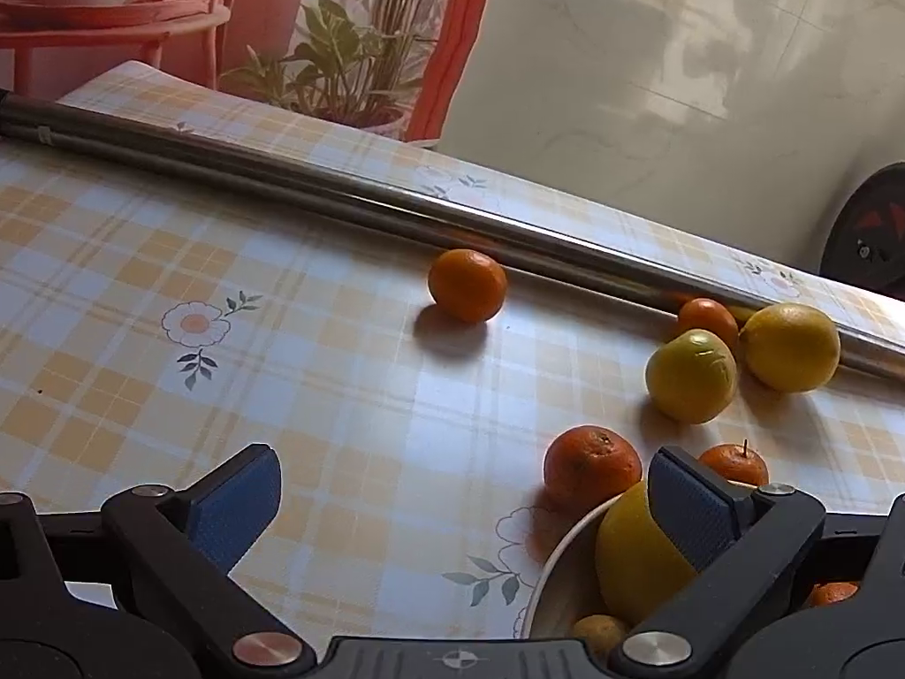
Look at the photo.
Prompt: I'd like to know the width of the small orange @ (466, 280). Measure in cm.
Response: ~4.0 cm

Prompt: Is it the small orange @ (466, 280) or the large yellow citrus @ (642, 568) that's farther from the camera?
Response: the small orange

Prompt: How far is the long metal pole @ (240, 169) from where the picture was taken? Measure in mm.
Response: ~363 mm

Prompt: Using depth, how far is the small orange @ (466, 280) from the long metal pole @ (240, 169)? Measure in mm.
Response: ~150 mm

